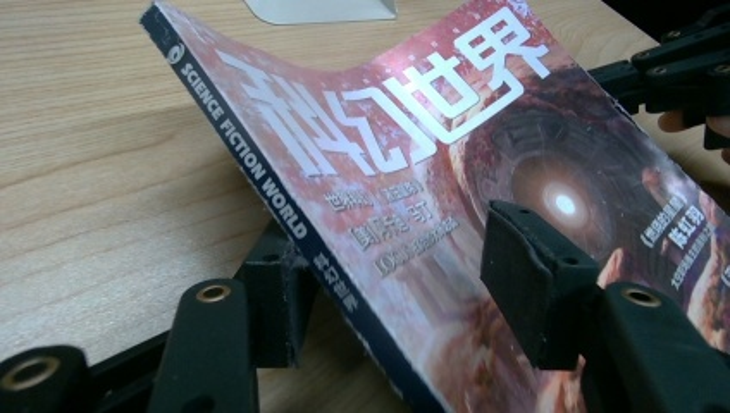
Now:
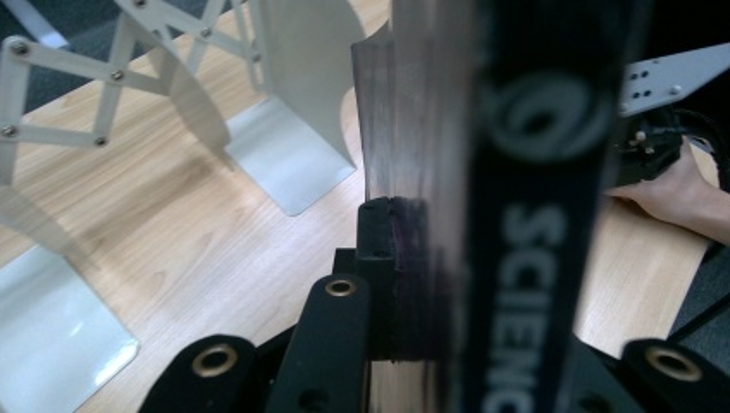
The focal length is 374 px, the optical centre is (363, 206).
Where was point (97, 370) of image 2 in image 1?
out of view
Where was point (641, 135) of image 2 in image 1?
out of view
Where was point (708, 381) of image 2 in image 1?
on the gripper
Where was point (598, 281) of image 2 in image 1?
out of view
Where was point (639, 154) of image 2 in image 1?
out of view
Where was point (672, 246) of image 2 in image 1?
out of view
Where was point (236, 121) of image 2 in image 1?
out of view
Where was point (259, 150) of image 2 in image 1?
out of view
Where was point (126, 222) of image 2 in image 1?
out of view
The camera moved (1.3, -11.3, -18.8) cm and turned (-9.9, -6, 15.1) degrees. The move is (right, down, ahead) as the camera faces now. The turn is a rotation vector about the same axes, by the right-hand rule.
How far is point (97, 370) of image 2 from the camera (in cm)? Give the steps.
Same point in image 1: out of view, so can't triangulate
Depth by eye: about 27.6 cm
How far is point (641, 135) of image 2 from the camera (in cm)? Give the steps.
Same point in image 1: out of view, so can't triangulate
Depth by eye: about 29.8 cm
